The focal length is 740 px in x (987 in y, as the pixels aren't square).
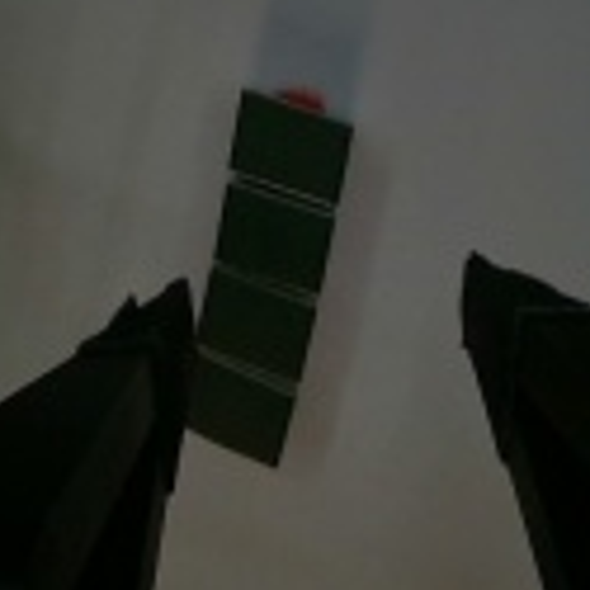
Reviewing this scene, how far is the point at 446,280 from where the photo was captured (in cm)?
26.1

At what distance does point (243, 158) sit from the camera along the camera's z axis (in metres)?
0.230

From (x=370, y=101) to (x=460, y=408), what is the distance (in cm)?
8.8

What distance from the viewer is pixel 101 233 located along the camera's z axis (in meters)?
0.263

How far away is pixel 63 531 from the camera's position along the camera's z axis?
8.1cm

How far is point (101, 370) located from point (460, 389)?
0.183m

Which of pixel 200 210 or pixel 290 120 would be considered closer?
pixel 290 120

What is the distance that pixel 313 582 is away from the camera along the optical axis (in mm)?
280

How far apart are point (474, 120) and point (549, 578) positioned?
0.524 feet

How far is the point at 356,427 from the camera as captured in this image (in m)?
0.270

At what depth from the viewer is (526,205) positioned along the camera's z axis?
256mm

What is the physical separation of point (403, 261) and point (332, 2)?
0.236 feet

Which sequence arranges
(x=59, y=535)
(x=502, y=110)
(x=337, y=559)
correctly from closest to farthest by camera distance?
(x=59, y=535) → (x=502, y=110) → (x=337, y=559)

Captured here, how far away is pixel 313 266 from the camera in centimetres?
23.3

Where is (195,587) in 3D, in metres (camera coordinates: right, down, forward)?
(-0.037, 0.081, 0.281)

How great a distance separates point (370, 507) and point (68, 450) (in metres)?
0.200

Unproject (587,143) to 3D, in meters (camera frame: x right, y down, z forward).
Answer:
(0.101, -0.039, 0.252)

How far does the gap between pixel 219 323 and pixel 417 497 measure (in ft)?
0.301

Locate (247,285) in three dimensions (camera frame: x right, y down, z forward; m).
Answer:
(-0.015, -0.002, 0.235)

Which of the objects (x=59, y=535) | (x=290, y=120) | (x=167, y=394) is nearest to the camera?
(x=59, y=535)

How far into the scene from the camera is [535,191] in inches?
10.03

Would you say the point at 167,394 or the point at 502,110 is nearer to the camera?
the point at 167,394
